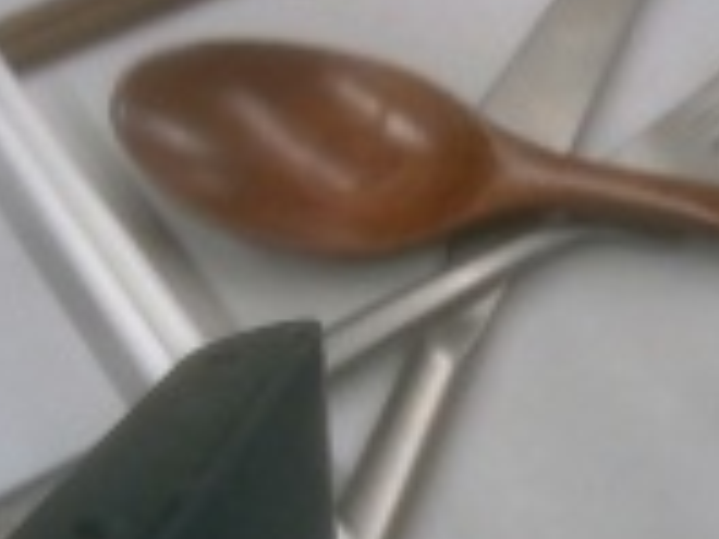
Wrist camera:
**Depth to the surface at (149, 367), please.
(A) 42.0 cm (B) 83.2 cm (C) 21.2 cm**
C

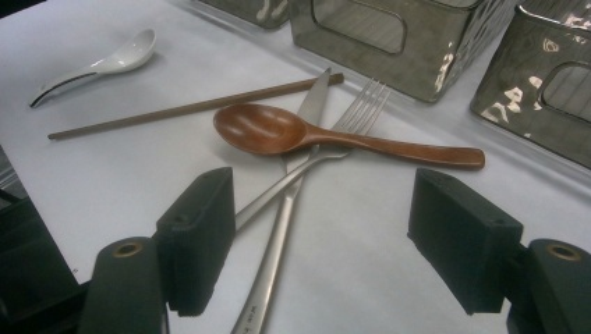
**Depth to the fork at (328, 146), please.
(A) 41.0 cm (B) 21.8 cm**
B

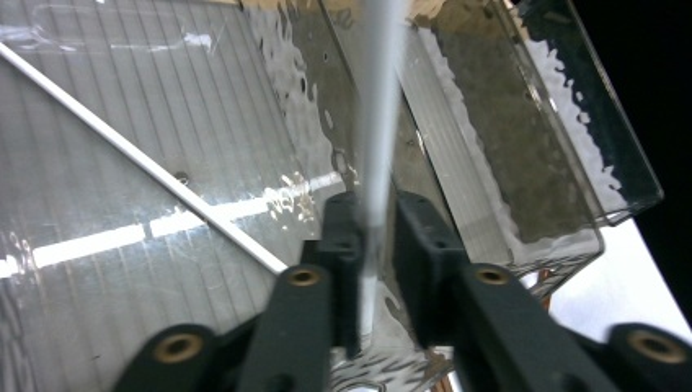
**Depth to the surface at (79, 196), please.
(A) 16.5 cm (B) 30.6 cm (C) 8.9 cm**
A

